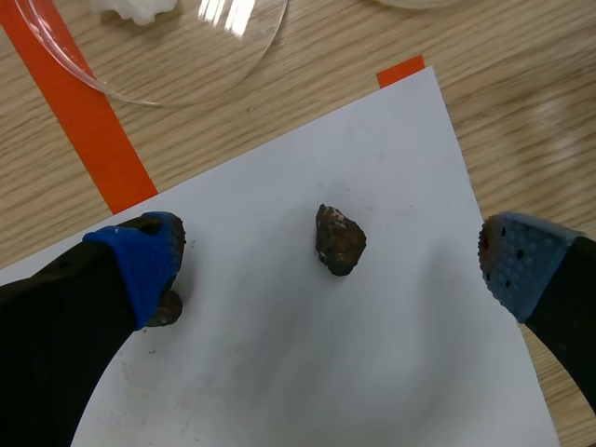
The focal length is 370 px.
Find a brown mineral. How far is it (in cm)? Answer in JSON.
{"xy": [340, 239], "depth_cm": 13.4}
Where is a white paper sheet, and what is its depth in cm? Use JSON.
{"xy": [280, 372], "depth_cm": 16.5}
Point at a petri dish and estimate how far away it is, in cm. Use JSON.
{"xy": [250, 55], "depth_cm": 13.5}
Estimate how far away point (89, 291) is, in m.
0.074
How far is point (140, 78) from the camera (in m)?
0.133
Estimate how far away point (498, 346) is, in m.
0.171
